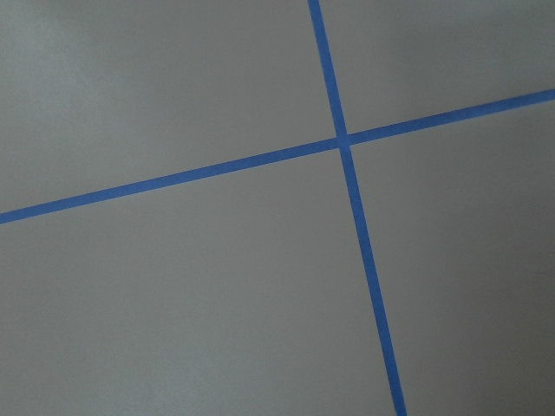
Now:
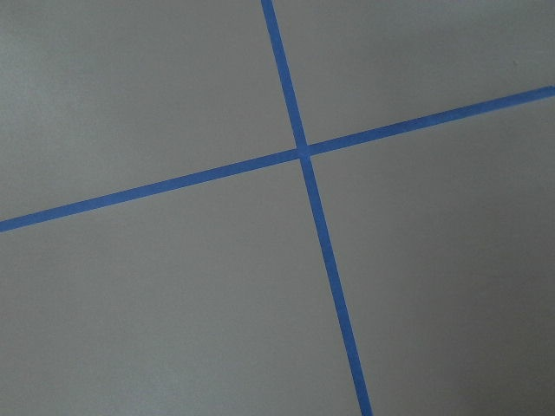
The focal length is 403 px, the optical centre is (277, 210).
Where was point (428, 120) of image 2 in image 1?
[473, 111]
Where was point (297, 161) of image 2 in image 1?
[337, 151]
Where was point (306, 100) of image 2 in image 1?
[347, 89]
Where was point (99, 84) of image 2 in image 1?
[142, 70]
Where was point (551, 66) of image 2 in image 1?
out of view
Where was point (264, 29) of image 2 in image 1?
[306, 17]
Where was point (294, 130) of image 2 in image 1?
[334, 119]
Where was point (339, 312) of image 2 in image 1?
[375, 304]
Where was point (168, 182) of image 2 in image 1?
[207, 169]
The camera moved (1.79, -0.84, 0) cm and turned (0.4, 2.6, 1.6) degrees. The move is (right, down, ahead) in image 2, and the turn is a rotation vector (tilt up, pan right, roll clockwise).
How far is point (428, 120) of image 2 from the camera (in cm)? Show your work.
In image 1: (473, 111)
Lens distortion: small
With the camera's turn undone = (473, 111) rotated by (-0.4, -2.6, -1.6) degrees = (448, 111)
Parallax in x = 448 - 428 = 20 px
Pixels from centre = 448 - 277 = 171 px
Depth = (focal length × move right - pixels from centre × move ahead) / parallax = (403 × 1.79 - 171 × 0) / 20 = (721.37 - 0) / 20 = 721.37 / 20 = 36.1 cm
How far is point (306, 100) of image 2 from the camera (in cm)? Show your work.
In image 1: (347, 89)
Lens distortion: small
With the camera's turn undone = (347, 89) rotated by (-0.4, -2.6, -1.6) degrees = (325, 91)
Parallax in x = 325 - 306 = 19 px
Pixels from centre = 325 - 277 = 48 px
Depth = (focal length × move right - pixels from centre × move ahead) / parallax = (403 × 1.79 - 48 × 0) / 19 = (721.37 - 0) / 19 = 721.37 / 19 = 38.0 cm
